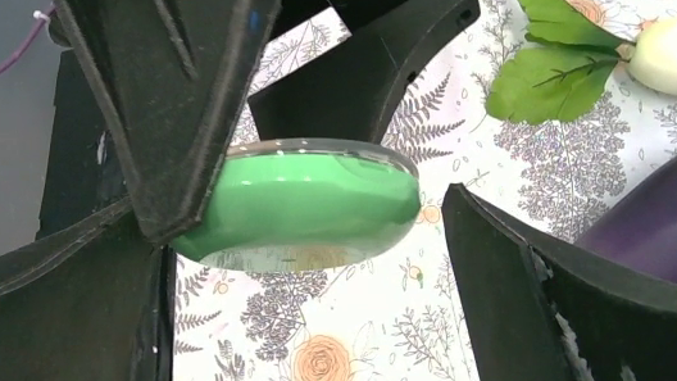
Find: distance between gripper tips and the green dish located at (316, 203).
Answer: 41 millimetres
